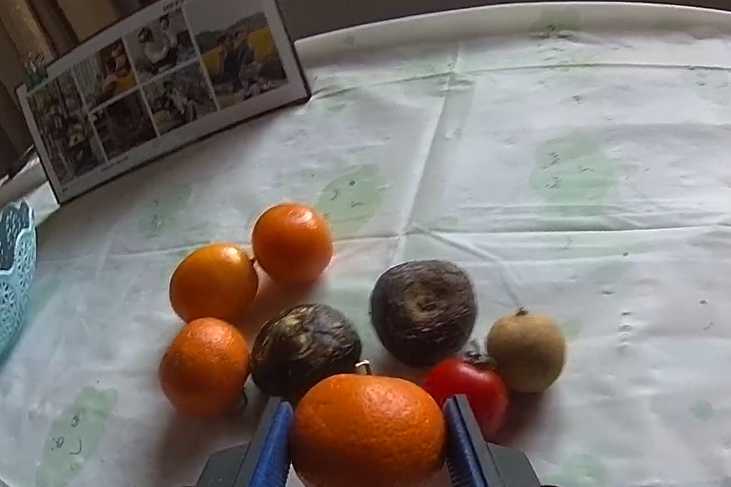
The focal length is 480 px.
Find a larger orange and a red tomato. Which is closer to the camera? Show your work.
Larger orange: at (365, 439), depth: about 10.1 cm
Red tomato: at (456, 376), depth: about 13.9 cm
Comparison: 10.1 < 13.9
Closer: larger orange
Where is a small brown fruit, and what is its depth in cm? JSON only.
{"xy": [525, 344], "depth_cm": 14.0}
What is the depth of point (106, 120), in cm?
39.2
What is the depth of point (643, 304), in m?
0.16
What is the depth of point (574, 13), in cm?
34.9
